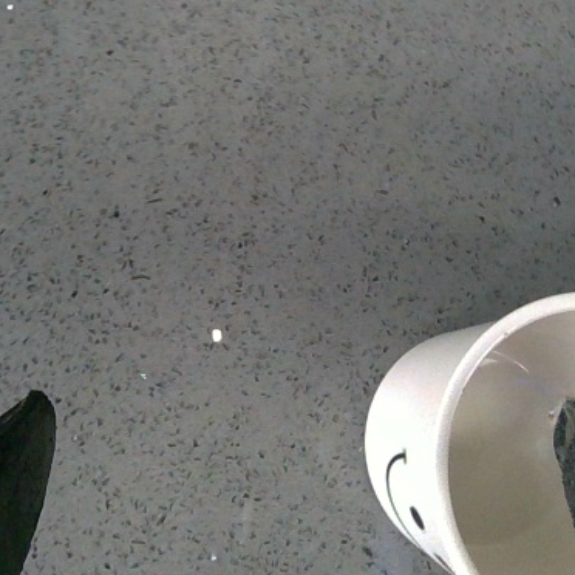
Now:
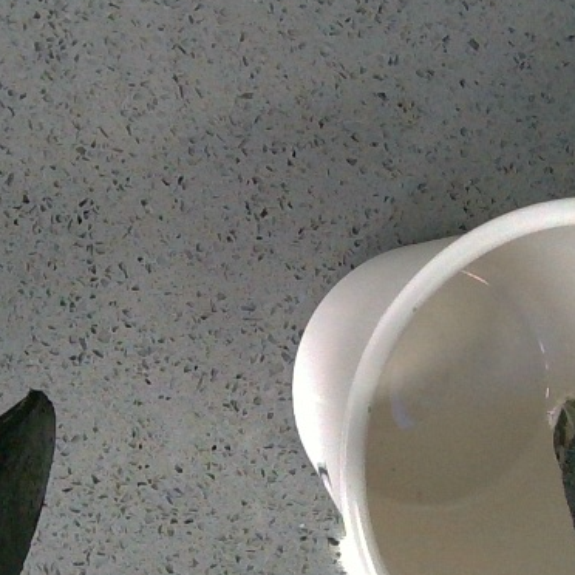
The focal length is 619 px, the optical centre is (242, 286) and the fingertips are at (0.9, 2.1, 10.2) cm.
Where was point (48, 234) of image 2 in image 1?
[214, 249]
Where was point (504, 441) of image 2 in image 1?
[526, 504]
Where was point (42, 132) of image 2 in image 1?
[231, 176]
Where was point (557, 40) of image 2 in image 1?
out of view
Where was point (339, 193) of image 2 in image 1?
[434, 280]
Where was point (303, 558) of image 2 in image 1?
[340, 559]
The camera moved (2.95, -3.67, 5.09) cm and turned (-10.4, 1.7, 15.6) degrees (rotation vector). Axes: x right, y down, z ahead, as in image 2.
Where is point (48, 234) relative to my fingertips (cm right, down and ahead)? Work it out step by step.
Match in image 1: (214, 249)
Lens distortion: small
Without the rotation = (214, 249) rotated by (10.4, -1.7, -15.6) degrees = (170, 147)
Parallax in x = 170 − 48 = 122 px
Pixels from centre = 170 − 242 = -72 px
Depth = (focal length × move right − pixels from centre × move ahead) / parallax = (619 × 2.95 − (-72) × 5.09) / 122 = (1826.05 − (-366.48)) / 122 = 2192.53 / 122 = 18.0 cm
Right of the camera = (x − centre x) × depth / focal length = (48 − 242) × 18.0 / 619 = -5.6 cm
Down from the camera = (y − centre y) × depth / focal length = (234 − 286) × 18.0 / 619 = -1.5 cm
From the fingertips = (right, down, depth) − fingertips = (-5.6, -1.5, 18.0) − (0.9, 2.1, 10.2) = (-6.5, -3.6, 7.8) cm
If I closed now, would that point be between the fingertips? no
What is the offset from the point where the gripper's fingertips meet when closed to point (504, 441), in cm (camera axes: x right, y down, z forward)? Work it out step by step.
Match in image 1: (526, 504)
Lens distortion: small
Without the rotation = (526, 504) rotated by (10.4, -1.7, -15.6) degrees = (526, 307)
Parallax in y = 307 − 441 = -134 px
Pixels from centre = 307 − 286 = 21 px
Depth = (focal length × move down − pixels from centre × move ahead) / parallax = (619 × (-3.67) − 21 × 5.09) / (-134) = (-2271.73 − 106.89) / (-134) = -2378.62 / (-134) = 17.8 cm
Right of the camera = (x − centre x) × depth / focal length = (504 − 242) × 17.8 / 619 = 7.5 cm
Down from the camera = (y − centre y) × depth / focal length = (441 − 286) × 17.8 / 619 = 4.5 cm
From the fingertips = (right, down, depth) − fingertips = (7.5, 4.5, 17.8) − (0.9, 2.1, 10.2) = (6.6, 2.4, 7.6) cm
If I closed now, would that point be between the fingertips? no
